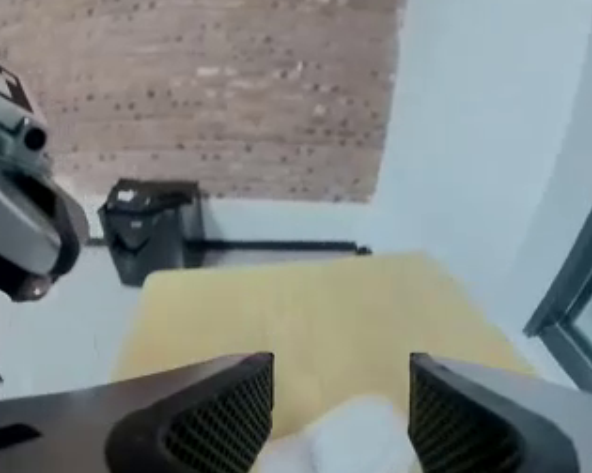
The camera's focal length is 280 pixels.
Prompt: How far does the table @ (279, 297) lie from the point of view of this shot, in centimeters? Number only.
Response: 50.7

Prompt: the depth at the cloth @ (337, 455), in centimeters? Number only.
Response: 23.2

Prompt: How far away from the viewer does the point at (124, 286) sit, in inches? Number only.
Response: 62.0

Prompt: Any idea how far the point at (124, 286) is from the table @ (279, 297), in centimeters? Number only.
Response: 145.8

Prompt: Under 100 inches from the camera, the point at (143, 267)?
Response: yes

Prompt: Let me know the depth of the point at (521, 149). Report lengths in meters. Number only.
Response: 0.579

